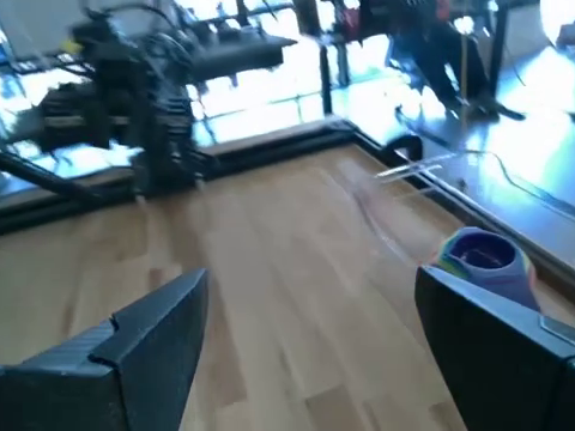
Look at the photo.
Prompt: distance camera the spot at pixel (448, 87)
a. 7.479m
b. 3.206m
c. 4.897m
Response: b.

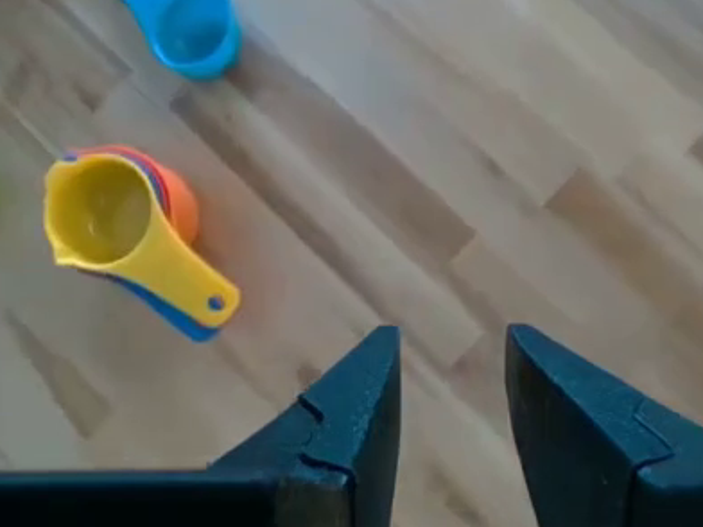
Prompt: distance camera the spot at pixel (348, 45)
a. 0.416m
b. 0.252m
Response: a.

